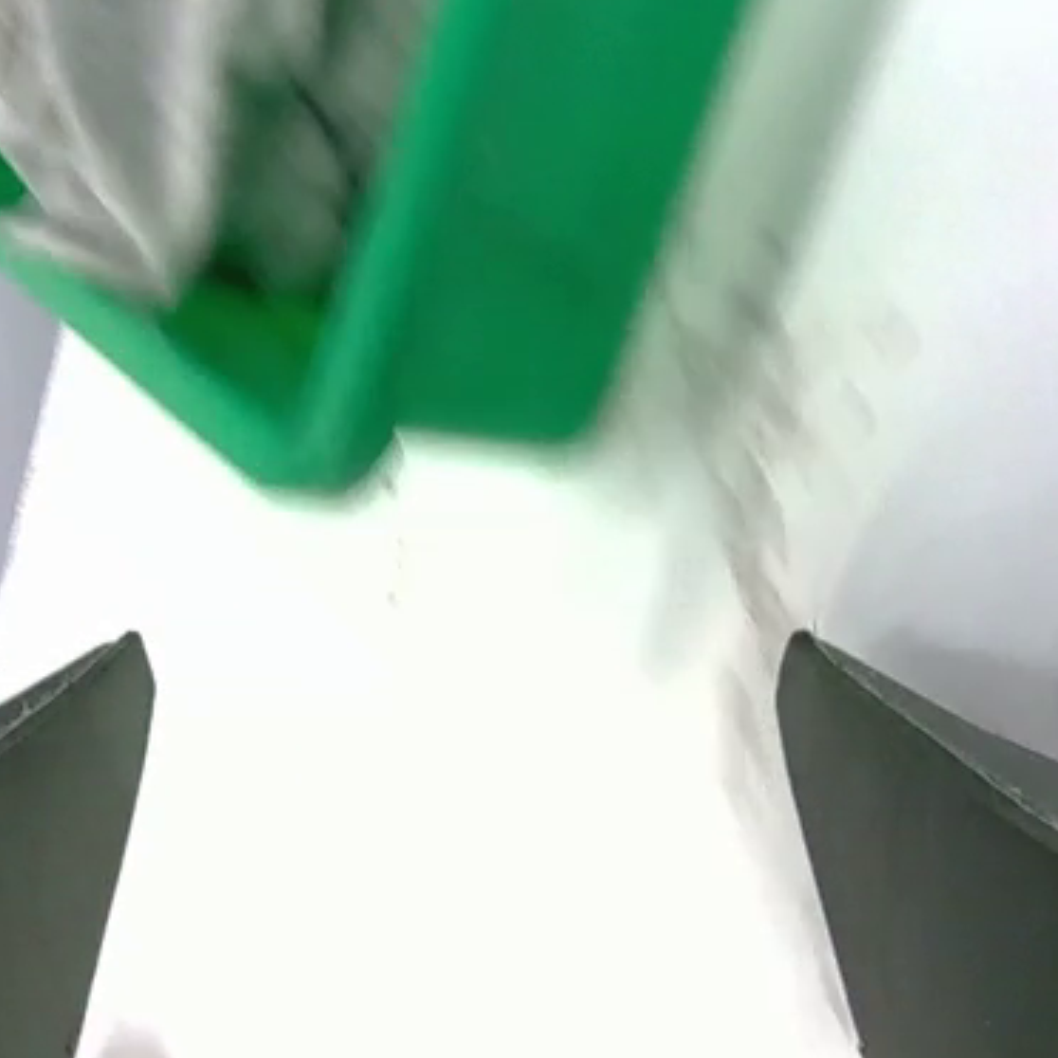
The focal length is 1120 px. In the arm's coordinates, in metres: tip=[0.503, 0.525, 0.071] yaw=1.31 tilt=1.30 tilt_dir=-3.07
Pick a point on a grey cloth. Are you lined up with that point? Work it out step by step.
Grey cloth: pixel (189, 12)
Where the gripper would land if it went straight down: (677, 694)
Gap right in the image: about -0.056 m
Gap up in the image: about 0.130 m
Image right, in the arm's axes = (cos(yaw), sin(yaw)) = (cos(1.31), sin(1.31)) = (0.258, 0.966)
Image up, in the arm's axes = (-sin(yaw), cos(yaw)) = (-0.966, 0.258)
Move = gap right * image right + gap up * image up = -0.056 * (0.258, 0.966) + 0.130 * (-0.966, 0.258) = (-0.140, -0.021) m
Target = tip + move = (0.503, 0.525) + (-0.140, -0.021) = (0.363, 0.504) m
Length of the move = sqrt((-0.140)^2 + (-0.021)^2) = 0.142 m
Lined up (within 0.02 m)? 0.142 >= 0.02, so no
